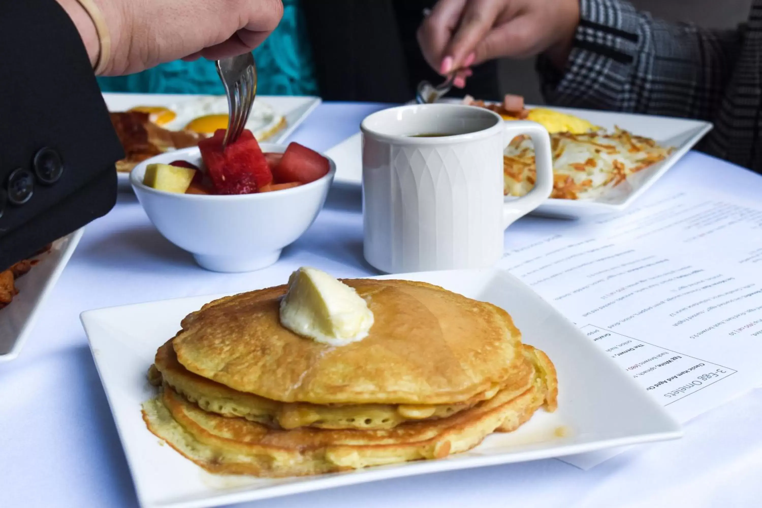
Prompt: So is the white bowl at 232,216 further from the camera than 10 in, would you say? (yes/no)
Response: Yes.

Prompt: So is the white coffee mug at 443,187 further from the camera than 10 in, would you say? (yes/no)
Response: Yes.

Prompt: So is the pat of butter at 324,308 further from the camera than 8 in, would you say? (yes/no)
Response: Yes.

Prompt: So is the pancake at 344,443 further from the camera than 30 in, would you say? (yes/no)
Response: No.

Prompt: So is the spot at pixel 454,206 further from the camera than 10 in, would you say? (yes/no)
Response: Yes.

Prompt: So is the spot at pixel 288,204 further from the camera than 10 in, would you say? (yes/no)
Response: Yes.

